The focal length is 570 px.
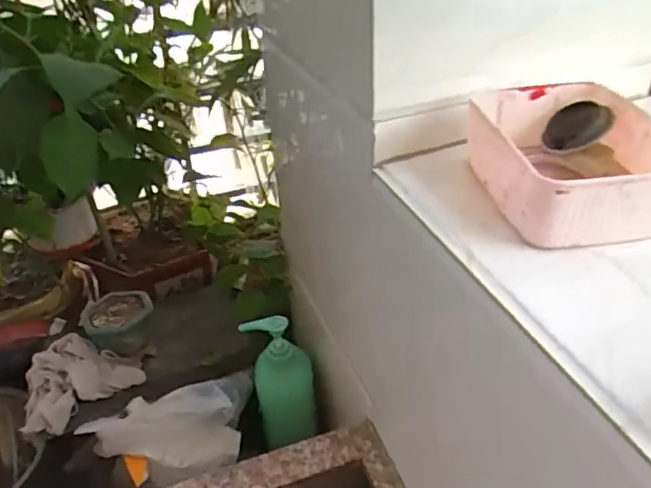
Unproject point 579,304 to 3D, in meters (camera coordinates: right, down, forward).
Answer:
(0.129, 0.031, 0.293)

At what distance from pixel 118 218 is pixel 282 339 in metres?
0.492

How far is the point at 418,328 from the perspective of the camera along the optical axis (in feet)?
2.971

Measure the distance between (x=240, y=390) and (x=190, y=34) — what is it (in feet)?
1.751

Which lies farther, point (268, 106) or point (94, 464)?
point (268, 106)

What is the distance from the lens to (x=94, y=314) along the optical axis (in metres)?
0.747

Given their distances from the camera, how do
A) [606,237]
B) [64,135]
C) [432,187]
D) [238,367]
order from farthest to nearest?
[238,367] > [64,135] > [432,187] > [606,237]

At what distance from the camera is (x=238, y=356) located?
77.6cm

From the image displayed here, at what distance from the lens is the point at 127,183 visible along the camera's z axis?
70.1cm

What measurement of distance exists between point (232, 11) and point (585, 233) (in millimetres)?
673

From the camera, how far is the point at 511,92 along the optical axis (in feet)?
1.266

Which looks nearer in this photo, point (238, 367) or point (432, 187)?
point (432, 187)

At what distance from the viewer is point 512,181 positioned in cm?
31.5

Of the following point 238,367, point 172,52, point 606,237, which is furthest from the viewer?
point 172,52

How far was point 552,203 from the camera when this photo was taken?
0.974 feet

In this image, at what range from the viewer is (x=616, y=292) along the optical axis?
0.958 ft

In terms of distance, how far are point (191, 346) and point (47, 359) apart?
0.183 m

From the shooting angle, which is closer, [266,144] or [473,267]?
[473,267]

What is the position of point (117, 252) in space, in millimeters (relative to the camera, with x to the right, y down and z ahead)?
(-346, 14, 932)

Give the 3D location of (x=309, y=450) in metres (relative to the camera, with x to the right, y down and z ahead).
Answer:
(-0.016, 0.204, 0.563)

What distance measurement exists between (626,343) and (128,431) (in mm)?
574

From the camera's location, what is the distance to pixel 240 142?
0.989 metres

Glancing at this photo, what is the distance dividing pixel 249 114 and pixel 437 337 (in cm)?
50.3
